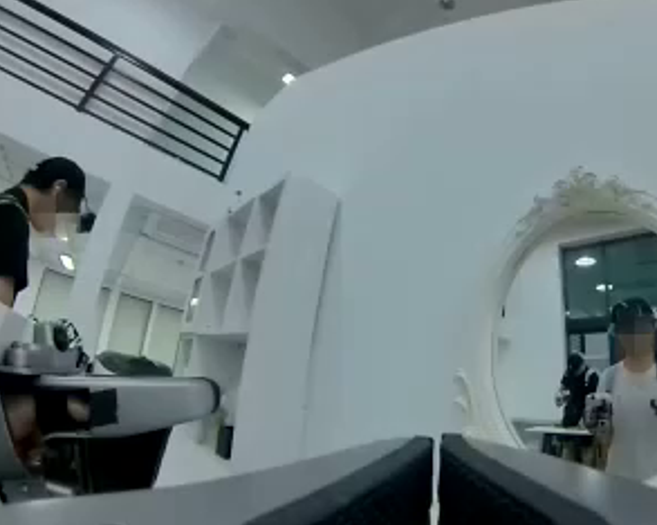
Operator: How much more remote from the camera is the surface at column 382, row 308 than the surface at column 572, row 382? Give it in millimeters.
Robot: 520mm.
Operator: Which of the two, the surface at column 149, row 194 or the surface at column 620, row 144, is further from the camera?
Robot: The surface at column 149, row 194.
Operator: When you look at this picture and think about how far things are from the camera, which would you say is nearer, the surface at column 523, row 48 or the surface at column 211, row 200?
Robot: The surface at column 523, row 48.
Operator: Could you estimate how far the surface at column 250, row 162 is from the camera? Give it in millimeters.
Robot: 3081mm.
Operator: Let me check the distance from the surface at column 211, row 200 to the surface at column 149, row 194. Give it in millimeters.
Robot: 636mm.
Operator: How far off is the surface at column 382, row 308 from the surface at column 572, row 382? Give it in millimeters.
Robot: 611mm.
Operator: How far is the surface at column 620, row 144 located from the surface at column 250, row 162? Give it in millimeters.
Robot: 2922mm.
